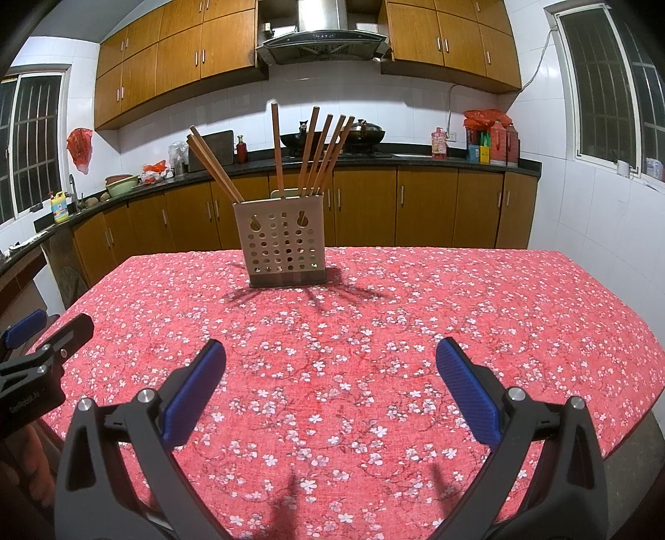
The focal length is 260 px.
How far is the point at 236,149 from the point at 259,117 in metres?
0.322

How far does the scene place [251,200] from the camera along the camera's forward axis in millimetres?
1453

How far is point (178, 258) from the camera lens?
53.5cm

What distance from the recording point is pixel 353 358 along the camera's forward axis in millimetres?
268

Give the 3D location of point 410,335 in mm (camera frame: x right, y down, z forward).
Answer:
(95, 78, 292)

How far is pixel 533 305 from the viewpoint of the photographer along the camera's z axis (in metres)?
0.317

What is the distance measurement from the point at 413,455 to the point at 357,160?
4.762ft

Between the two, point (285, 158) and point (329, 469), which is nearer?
point (329, 469)

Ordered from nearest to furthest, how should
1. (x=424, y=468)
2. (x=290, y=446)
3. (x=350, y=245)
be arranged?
(x=424, y=468), (x=290, y=446), (x=350, y=245)

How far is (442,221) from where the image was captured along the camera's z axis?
5.044 feet

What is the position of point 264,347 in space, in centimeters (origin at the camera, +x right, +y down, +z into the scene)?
(-7.9, 9.0, 28.4)

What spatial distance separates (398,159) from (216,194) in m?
1.141

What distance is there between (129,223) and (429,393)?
2.079 m

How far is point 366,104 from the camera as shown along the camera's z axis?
1678mm

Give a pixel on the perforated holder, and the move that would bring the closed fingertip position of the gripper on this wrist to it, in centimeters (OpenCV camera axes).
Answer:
[284, 249], offset (-7.2, -7.0, 25.4)

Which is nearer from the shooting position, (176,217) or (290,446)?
(290,446)

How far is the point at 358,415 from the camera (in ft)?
0.663

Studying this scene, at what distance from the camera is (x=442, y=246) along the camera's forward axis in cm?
161.7
